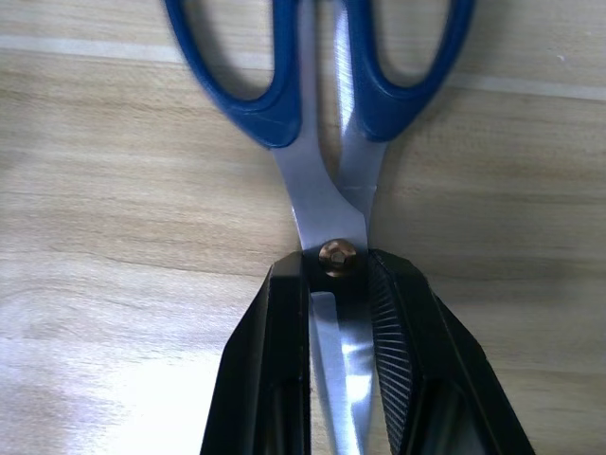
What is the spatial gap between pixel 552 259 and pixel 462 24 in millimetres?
73

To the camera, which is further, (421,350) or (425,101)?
(425,101)

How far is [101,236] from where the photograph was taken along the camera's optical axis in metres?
0.108

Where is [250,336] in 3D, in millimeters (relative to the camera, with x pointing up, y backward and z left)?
(-20, -69, 10)

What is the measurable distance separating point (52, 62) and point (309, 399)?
4.36 inches

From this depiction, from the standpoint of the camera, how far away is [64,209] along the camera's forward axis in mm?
107

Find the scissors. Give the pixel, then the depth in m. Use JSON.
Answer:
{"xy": [318, 190], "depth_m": 0.098}

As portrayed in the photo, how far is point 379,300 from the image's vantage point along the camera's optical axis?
3.26 inches

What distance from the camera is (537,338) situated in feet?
0.379

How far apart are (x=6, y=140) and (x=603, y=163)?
17.4cm

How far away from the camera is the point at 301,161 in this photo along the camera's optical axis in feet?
0.318

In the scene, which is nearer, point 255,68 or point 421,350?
point 421,350

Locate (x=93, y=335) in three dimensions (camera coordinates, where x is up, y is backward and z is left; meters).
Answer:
(-0.031, -0.111, 0.063)

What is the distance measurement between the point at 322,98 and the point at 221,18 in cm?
3.4

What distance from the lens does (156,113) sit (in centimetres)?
10.4

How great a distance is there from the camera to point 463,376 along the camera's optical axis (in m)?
0.060

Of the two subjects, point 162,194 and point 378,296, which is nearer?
point 378,296

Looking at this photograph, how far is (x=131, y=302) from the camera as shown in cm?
11.0
